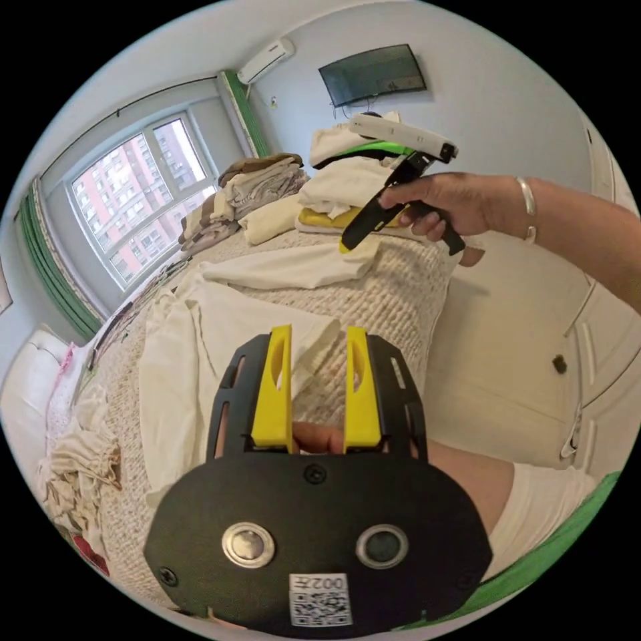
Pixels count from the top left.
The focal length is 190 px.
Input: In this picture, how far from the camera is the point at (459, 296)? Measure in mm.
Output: 896 mm.
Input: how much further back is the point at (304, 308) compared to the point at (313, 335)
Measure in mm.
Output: 61 mm.
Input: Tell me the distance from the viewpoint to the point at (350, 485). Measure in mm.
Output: 42 mm.
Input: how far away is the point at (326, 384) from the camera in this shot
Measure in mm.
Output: 186 mm.
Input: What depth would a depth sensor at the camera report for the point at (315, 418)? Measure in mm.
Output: 177 mm.
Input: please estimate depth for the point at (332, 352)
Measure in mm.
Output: 203 mm.
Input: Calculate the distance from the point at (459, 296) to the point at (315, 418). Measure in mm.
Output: 1086 mm.
